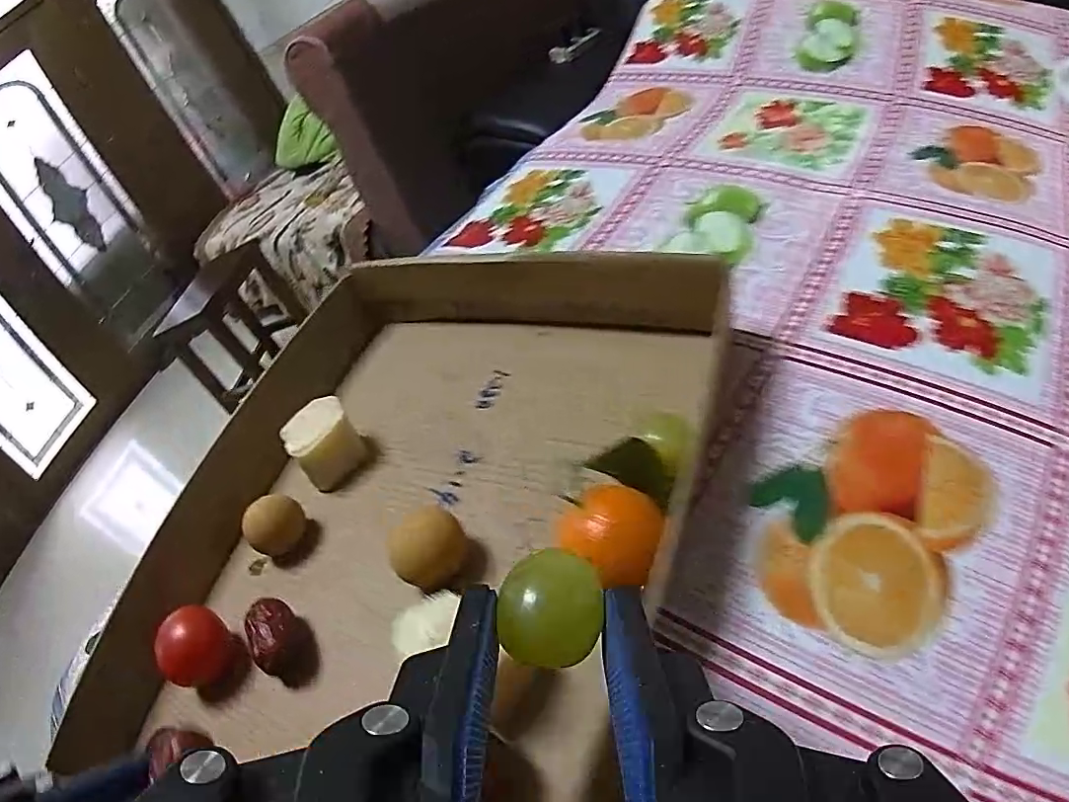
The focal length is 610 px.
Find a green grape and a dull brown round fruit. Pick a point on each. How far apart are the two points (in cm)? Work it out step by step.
Green grape: pixel (548, 602), depth ≈ 11.5 cm
Dull brown round fruit: pixel (427, 549), depth ≈ 19.6 cm
Difference in the image plane ≈ 3.9 cm
Depth difference = 19.6 - 11.5 = 8.1 cm
Straight-line distance = √(difference in the image plane² + depth difference²) = √(3.9² + 8.1²) = 9.0 cm
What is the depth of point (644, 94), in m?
0.414
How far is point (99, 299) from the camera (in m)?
2.268
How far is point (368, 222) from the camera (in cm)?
144.1
